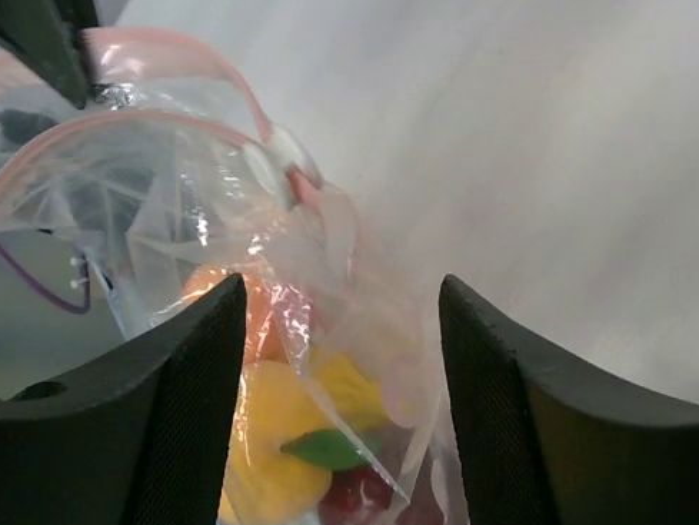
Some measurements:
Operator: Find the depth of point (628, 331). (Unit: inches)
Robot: 11.6 in.
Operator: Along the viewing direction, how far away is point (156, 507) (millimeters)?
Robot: 90 mm.
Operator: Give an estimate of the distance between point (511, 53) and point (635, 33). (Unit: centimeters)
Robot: 7.5 cm.
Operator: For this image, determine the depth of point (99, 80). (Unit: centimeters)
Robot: 16.6 cm.
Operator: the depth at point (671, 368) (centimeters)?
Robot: 28.0 cm.
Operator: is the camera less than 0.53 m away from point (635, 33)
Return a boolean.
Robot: True
